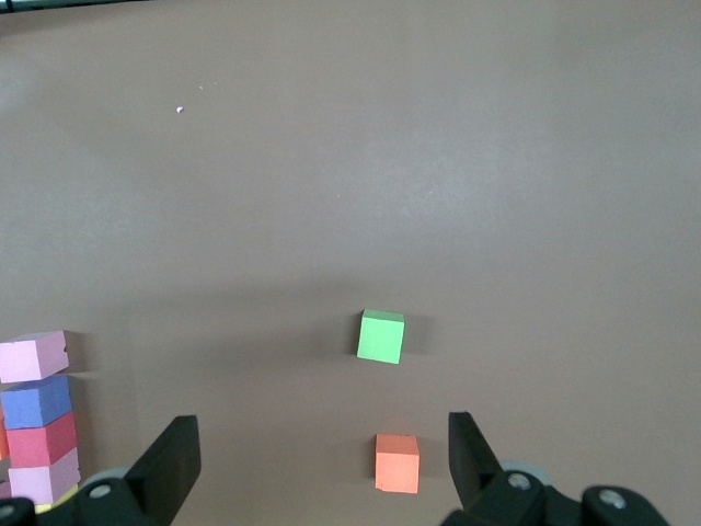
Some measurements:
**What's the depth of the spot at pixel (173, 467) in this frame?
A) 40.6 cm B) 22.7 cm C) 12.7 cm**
C

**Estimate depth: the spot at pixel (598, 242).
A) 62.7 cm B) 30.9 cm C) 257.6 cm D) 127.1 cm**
A

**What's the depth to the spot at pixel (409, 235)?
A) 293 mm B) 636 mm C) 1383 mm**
B

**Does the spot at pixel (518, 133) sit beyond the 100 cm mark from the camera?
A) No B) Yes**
A

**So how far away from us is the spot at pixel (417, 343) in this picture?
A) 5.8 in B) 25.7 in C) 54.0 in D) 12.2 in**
B

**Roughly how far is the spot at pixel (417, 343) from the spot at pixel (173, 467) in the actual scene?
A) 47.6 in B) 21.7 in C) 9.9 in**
B

